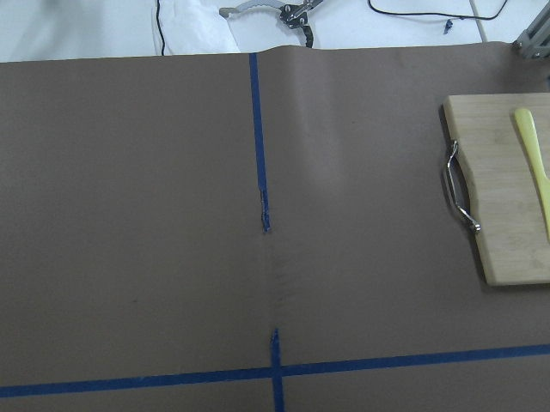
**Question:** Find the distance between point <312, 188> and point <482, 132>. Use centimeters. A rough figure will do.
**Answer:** ~22 centimeters

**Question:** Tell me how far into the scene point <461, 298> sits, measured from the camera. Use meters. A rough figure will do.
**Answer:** ~0.43 meters

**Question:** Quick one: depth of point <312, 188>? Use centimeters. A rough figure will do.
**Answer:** ~47 centimeters

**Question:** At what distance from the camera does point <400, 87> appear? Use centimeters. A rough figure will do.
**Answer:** ~52 centimeters

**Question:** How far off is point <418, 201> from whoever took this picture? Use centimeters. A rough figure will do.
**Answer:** ~47 centimeters

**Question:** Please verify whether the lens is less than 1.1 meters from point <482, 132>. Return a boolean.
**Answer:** true

